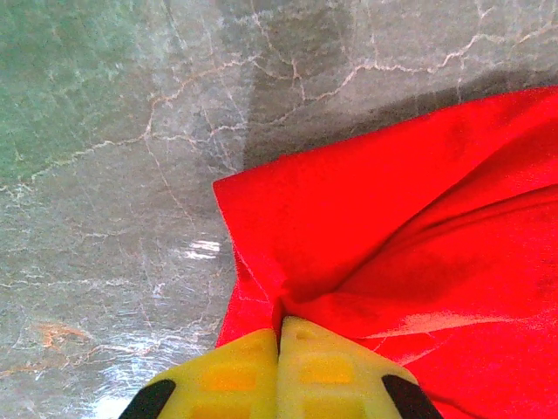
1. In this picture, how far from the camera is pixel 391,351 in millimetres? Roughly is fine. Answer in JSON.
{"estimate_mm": 114}
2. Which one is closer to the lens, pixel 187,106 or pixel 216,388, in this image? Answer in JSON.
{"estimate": "pixel 216,388"}
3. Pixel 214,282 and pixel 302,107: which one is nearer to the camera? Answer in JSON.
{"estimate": "pixel 302,107"}
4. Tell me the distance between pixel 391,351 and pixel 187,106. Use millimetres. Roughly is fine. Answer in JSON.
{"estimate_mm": 100}
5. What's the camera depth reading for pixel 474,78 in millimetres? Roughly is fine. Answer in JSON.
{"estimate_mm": 84}
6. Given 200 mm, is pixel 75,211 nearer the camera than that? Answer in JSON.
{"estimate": true}
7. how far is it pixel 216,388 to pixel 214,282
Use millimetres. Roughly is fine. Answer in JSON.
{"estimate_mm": 51}
